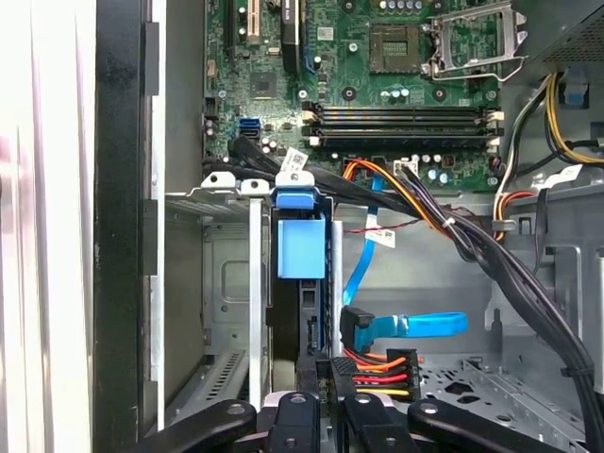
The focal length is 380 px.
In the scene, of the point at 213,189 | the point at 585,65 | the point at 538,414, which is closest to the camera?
the point at 213,189

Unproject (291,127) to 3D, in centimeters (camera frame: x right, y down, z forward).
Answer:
(-0.7, -8.4, 30.8)

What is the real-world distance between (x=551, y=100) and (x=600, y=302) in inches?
7.59

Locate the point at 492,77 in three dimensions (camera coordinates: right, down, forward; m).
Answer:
(0.157, -0.125, 0.303)

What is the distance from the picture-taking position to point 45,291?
12.89 inches

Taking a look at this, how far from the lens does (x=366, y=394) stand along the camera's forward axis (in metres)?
0.119

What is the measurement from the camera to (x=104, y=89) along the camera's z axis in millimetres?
152

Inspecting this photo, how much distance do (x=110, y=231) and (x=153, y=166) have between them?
0.032 m

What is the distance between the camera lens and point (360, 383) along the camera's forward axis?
16.7cm

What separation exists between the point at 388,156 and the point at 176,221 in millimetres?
172

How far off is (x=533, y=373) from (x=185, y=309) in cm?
25.7

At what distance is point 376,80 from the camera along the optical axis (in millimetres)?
311

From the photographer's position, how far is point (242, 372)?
25.7 cm

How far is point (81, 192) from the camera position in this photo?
1.079 feet

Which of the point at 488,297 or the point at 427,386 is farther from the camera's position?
the point at 488,297

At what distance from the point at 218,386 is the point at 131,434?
8.4 cm

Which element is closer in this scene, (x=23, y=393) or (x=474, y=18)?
(x=474, y=18)

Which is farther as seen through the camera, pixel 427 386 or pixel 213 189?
pixel 427 386

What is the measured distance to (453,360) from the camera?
0.320m

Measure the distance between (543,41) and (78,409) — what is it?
47.5cm

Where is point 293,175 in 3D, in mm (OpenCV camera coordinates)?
(-3, -25, 169)

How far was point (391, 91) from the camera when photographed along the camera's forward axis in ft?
1.018

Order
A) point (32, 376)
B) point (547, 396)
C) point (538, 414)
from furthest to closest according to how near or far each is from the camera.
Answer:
point (32, 376) > point (547, 396) > point (538, 414)
